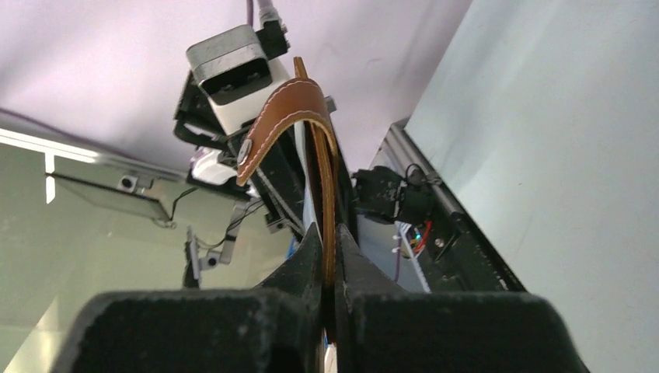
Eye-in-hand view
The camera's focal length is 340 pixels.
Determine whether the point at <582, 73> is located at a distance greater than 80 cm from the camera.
No
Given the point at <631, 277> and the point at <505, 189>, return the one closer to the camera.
The point at <631, 277>
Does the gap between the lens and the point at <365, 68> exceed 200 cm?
No
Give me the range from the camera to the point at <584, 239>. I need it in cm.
About 34.4 cm
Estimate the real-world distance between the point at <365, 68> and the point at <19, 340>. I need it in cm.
About 155.6 cm
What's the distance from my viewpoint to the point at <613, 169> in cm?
About 33.5 cm
